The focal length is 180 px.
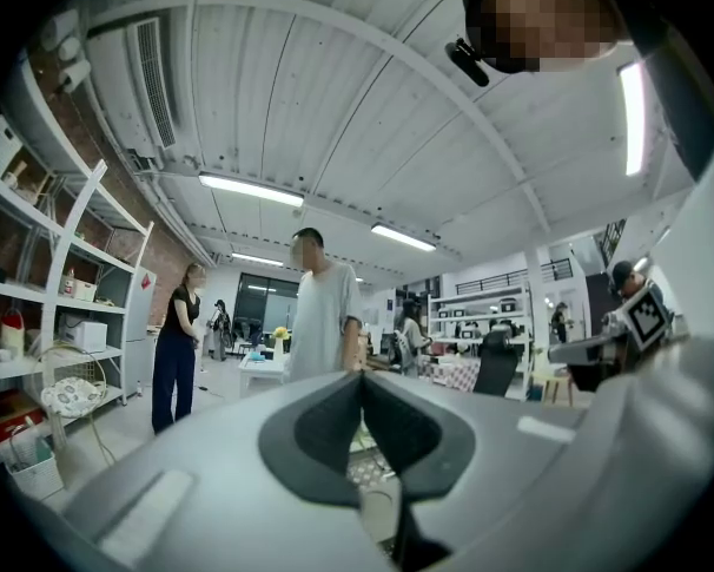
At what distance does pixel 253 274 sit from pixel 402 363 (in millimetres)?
4496

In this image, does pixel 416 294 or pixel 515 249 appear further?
pixel 416 294

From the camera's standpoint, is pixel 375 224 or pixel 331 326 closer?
pixel 331 326

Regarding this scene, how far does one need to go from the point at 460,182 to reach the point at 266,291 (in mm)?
4935

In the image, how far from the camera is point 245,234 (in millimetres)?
3352

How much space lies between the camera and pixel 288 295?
4.866m

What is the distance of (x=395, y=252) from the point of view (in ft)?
12.833

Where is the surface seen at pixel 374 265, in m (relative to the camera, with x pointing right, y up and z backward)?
(0.471, 0.552, -4.836)

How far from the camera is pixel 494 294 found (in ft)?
8.857

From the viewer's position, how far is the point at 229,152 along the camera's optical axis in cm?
146.6

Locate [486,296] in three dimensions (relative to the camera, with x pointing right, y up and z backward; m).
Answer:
(2.443, -0.207, -2.932)

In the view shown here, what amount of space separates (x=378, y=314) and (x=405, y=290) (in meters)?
1.250

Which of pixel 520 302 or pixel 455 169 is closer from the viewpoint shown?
pixel 455 169

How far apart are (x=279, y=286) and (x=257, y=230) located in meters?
1.962

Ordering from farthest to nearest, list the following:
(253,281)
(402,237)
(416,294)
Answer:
1. (416,294)
2. (253,281)
3. (402,237)

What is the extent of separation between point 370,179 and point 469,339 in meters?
3.057

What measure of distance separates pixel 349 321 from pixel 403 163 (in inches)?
70.02

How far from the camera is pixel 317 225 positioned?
3050 mm

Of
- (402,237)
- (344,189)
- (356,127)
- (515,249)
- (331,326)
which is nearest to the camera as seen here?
(331,326)

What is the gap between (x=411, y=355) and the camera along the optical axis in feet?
6.189

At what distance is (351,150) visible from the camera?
156.6cm

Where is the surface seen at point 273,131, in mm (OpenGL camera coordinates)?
(-816, 1509, -1313)

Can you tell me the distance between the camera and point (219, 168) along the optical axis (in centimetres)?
165.4
